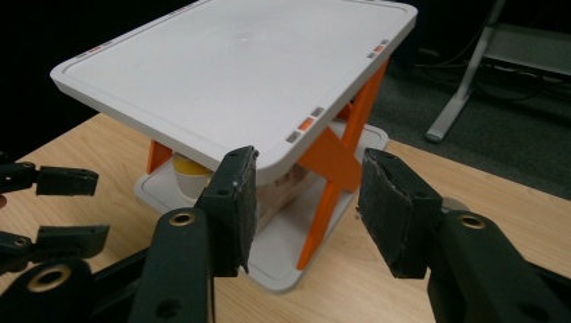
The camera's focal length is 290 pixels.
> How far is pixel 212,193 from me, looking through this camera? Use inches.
3.0
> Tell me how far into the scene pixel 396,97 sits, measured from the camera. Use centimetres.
157.8
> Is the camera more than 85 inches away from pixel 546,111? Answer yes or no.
no
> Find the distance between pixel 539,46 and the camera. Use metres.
1.177
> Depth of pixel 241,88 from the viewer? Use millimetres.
208
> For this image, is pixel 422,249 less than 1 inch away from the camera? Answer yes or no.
no
